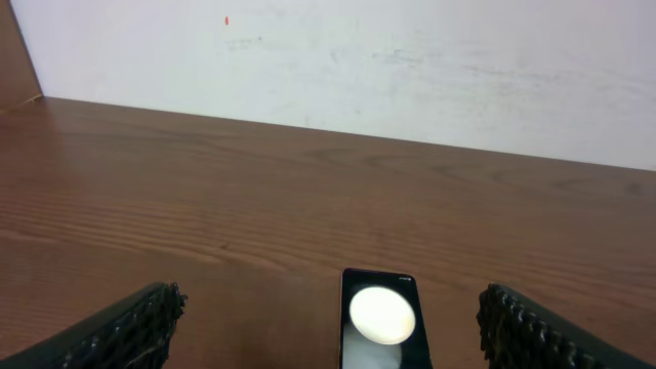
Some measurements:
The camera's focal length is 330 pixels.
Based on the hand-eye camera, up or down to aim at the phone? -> Down.
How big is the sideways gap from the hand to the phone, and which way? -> 4.2 cm to the right.
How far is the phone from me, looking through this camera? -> About 25.5 cm.
